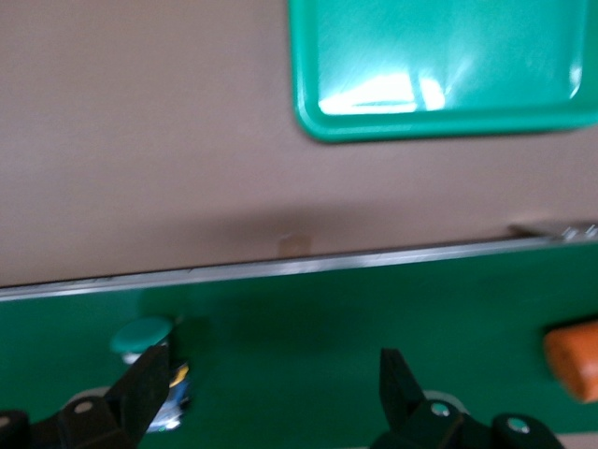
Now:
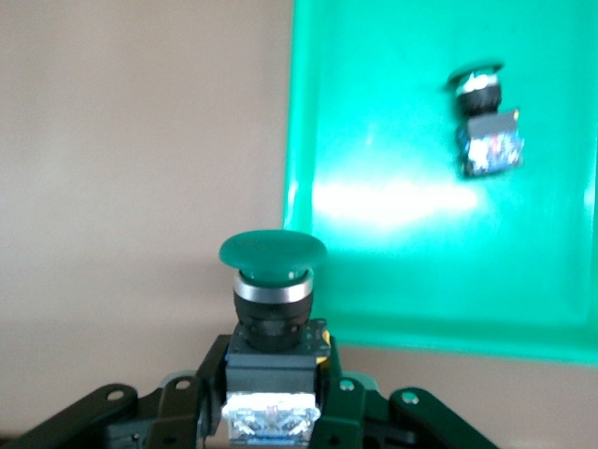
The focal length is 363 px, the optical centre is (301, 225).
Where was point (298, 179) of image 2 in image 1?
out of view
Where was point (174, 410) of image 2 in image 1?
on the gripper
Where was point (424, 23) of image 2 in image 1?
out of view
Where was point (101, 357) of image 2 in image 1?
[128, 197]
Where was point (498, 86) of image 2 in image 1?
out of view
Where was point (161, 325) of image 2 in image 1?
[181, 157]
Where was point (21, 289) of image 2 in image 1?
[33, 142]
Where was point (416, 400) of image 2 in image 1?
on the gripper
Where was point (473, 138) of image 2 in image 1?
out of view
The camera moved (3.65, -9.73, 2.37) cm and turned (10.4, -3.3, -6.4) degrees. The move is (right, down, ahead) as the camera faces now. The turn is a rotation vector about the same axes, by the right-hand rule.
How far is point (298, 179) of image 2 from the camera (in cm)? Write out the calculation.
Same point in image 1: out of view, so can't triangulate
Depth by eye ≈ 27.3 cm
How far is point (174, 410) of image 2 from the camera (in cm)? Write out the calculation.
Same point in image 1: it moves with the camera, so can't triangulate
Depth by eye ≈ 10.3 cm
